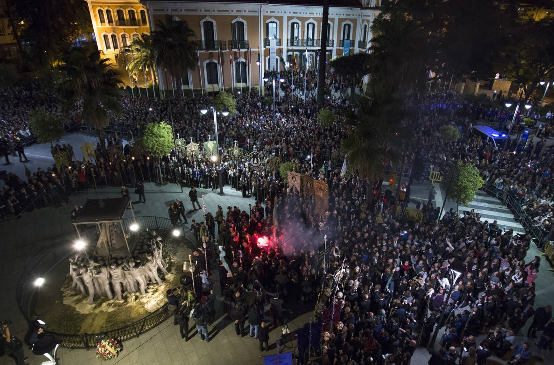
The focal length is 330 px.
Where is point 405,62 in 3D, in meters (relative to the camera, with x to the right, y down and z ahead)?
(7.14, -6.63, 17.99)

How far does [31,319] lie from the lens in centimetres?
1101

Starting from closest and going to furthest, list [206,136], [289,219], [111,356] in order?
1. [111,356]
2. [289,219]
3. [206,136]

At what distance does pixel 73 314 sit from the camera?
11.3 metres

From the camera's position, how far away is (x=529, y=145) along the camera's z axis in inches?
869

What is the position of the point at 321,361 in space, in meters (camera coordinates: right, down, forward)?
(1.16, 4.61, 8.29)

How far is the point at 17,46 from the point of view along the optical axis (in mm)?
51865

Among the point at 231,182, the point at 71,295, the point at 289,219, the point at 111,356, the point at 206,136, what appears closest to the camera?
the point at 111,356

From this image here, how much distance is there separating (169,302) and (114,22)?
43483 millimetres

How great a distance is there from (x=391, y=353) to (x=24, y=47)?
62332 mm

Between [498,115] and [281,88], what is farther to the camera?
[281,88]

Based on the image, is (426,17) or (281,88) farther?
(281,88)

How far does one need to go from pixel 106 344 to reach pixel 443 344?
31.5 feet

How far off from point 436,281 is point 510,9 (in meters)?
30.8

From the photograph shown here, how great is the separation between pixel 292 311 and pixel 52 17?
53214mm

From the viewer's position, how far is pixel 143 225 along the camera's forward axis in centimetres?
1646

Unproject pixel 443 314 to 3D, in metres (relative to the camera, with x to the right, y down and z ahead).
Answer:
(4.73, 3.75, 9.04)

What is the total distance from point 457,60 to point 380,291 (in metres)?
24.3

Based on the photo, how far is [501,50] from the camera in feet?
95.6

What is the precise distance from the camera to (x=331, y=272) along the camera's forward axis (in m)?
11.4

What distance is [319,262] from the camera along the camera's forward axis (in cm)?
1233

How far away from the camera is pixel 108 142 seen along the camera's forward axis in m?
23.0

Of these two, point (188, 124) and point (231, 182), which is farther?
point (188, 124)
